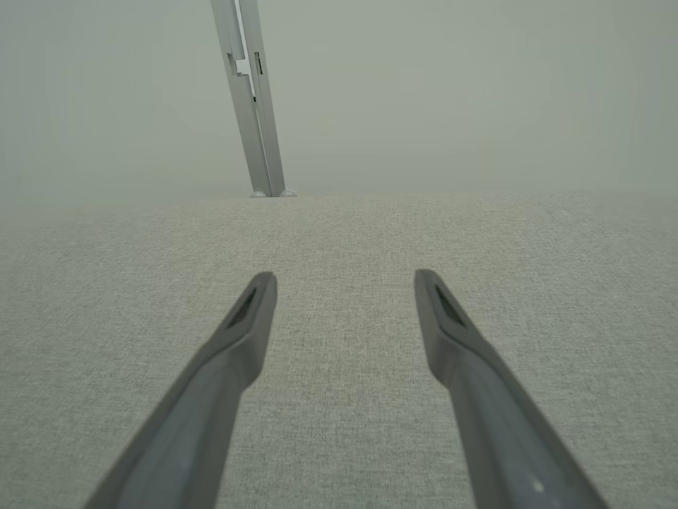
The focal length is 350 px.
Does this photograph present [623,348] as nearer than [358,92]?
Yes

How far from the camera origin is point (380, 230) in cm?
33.6

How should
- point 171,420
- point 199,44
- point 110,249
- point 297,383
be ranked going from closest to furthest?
point 171,420
point 297,383
point 110,249
point 199,44

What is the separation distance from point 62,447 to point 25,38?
31.34 inches

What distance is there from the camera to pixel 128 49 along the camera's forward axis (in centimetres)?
61.0

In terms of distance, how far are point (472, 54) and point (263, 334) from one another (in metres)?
0.644

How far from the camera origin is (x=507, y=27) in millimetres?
547

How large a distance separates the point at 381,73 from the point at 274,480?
61.7cm

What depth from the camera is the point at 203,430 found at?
0.063m

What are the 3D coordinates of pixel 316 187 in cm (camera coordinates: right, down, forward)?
(-4.7, -14.1, 73.7)

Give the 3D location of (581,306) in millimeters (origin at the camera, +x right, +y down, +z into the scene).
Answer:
(169, 36, 242)

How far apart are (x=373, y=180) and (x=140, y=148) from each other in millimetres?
495

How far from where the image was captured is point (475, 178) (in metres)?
0.693

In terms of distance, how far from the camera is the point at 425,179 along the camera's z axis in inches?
27.73

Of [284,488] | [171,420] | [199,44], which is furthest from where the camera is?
[199,44]

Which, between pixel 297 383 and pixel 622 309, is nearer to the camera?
pixel 297 383

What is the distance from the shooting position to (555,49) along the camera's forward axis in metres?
0.557

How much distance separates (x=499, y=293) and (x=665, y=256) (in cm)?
16.0

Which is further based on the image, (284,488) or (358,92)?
(358,92)

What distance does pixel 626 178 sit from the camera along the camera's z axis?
663 mm

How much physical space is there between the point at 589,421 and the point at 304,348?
15.9 centimetres

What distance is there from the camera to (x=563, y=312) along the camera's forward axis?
0.781ft

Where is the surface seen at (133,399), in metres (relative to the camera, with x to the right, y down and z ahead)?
(-0.120, 0.085, 0.199)
